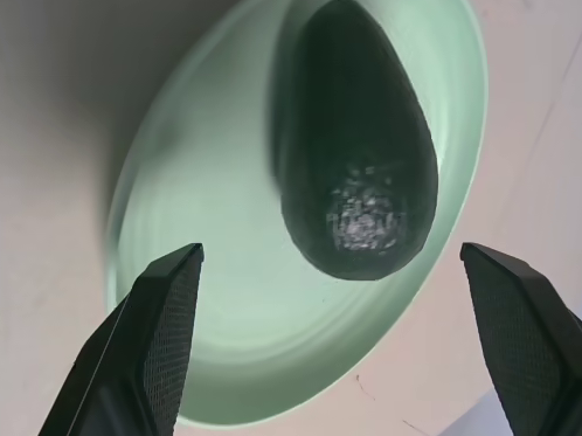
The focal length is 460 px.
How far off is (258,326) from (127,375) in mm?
130

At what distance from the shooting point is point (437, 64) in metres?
0.192

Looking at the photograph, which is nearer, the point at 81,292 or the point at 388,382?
the point at 81,292

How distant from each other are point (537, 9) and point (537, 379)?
211 millimetres

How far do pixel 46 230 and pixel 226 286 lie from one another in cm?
7.1

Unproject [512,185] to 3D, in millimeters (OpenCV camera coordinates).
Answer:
(146, -22, 303)

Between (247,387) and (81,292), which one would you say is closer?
(81,292)

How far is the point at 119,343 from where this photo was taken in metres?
0.086

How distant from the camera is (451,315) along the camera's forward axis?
33.4cm

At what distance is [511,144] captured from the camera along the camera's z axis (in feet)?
0.910

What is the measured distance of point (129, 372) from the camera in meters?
0.079

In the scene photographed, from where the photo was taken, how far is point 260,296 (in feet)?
0.649

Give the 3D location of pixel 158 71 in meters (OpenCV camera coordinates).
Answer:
(-0.038, -0.042, 0.134)

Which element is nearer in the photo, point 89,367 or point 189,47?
point 89,367

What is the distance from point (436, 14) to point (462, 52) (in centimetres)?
2.6

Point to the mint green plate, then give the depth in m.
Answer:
(230, 304), 0.189 m

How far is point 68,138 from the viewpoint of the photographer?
0.127 meters

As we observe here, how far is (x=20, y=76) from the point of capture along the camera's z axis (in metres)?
0.114
